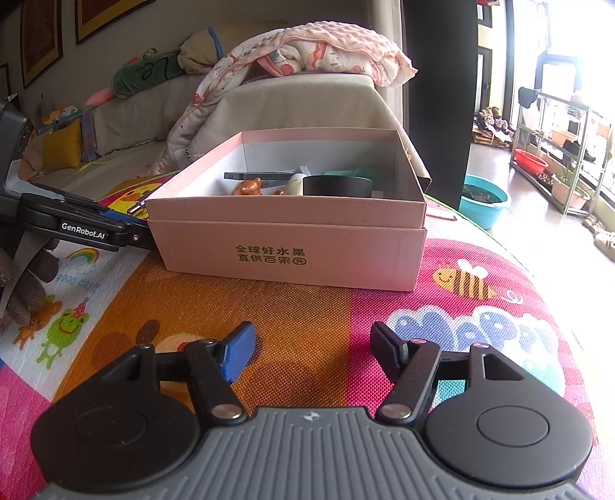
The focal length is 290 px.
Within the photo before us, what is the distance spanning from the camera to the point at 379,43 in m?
0.399

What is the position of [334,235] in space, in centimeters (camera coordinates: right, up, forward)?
(1.4, 1.5, 17.4)

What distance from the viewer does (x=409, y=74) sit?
1.632 ft

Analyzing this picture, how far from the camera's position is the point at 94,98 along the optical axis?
98.2 cm

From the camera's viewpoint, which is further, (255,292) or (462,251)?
(462,251)

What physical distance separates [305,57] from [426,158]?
2.217ft

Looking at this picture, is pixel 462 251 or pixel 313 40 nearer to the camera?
pixel 462 251

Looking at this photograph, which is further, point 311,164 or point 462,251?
point 311,164

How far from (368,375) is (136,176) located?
2.586 feet

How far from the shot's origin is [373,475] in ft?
0.121

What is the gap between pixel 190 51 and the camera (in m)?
0.817

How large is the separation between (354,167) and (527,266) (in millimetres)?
1146

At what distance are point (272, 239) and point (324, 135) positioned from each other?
197mm

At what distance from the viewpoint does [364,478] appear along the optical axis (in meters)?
0.037

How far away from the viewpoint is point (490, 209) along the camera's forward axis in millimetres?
1090

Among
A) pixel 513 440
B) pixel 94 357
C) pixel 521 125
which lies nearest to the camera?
pixel 513 440

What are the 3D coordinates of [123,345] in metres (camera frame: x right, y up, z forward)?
(-0.131, -0.060, 0.163)

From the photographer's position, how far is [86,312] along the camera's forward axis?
18.9 cm

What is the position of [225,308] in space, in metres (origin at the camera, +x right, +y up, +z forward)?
(-0.059, -0.034, 0.191)

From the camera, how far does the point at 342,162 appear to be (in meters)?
0.335

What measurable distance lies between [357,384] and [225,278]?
12.8cm

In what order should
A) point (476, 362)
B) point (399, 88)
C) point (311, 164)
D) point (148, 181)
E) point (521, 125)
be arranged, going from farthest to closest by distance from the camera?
point (521, 125), point (399, 88), point (148, 181), point (311, 164), point (476, 362)

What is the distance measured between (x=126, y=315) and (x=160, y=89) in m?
1.189
